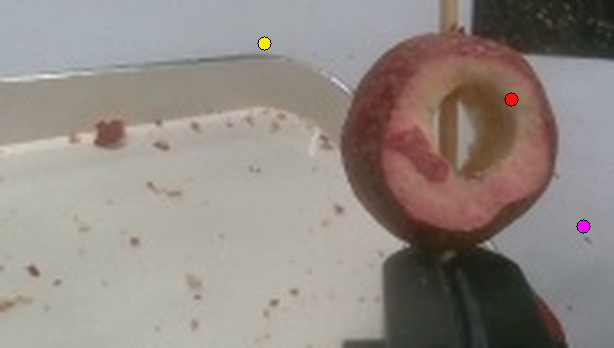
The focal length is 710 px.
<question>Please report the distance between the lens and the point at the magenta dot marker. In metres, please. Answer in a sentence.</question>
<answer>The point at the magenta dot marker sits 0.277 m from the camera.</answer>
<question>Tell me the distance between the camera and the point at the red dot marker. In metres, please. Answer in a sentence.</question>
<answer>The z-distance from the camera to the point at the red dot marker is 0.081 m.</answer>
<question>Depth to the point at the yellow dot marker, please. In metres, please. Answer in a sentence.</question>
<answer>The point at the yellow dot marker has a depth from the camera of 0.291 m.</answer>
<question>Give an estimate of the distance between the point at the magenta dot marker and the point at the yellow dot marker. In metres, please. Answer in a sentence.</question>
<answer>Going straight from the point at the magenta dot marker to the point at the yellow dot marker covers 0.147 m.</answer>
